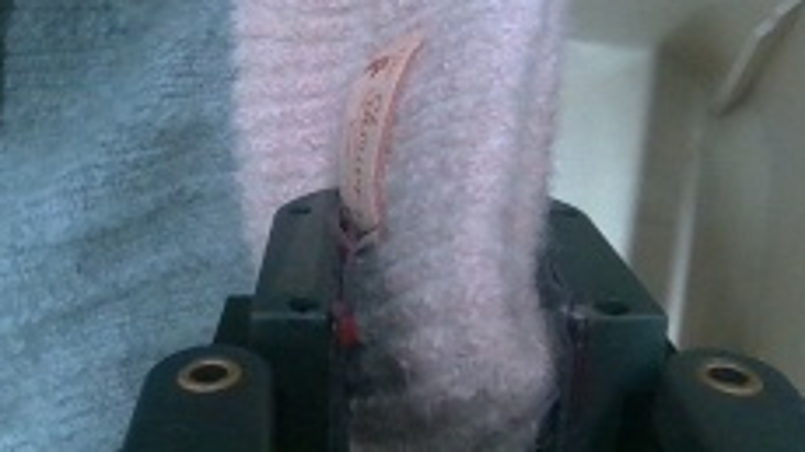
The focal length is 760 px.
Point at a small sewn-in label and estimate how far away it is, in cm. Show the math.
Location: (376, 85)
Edge pixels: (351, 224), (390, 46)
Apparent span = sqrt((390 - 351)^2 + (224 - 46)^2) = 182 px
True span: about 2.6 cm
Depth = focal length * true span / apparent span = 760 * 2.6 / 182 = 10.9 cm
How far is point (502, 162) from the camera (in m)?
0.094
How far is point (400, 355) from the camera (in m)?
0.089
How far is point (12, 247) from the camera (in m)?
0.111
